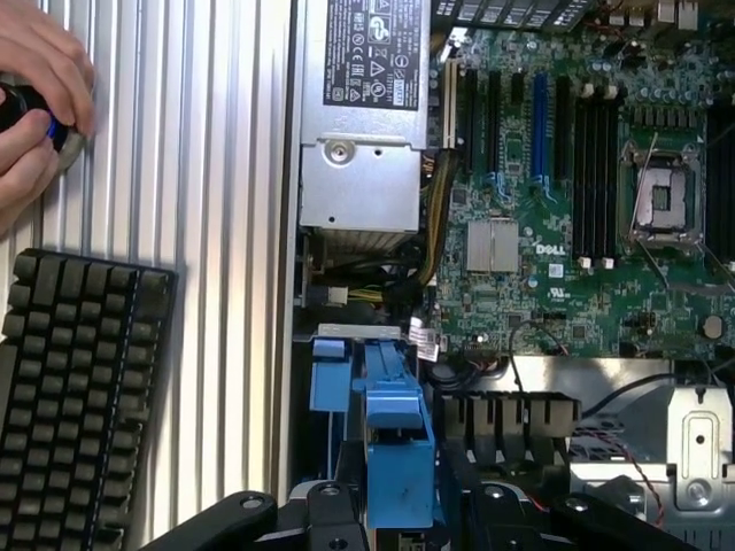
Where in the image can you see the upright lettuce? I'd need a view that shows the upright lettuce, and this one doesn't.
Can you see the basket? No
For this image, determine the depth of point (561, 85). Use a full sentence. The distance between the lens and point (561, 85) is 38.7 centimeters.
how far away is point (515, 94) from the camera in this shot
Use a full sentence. From where the picture was taken, point (515, 94) is about 38.5 centimeters away.
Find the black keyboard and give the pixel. (82, 389)
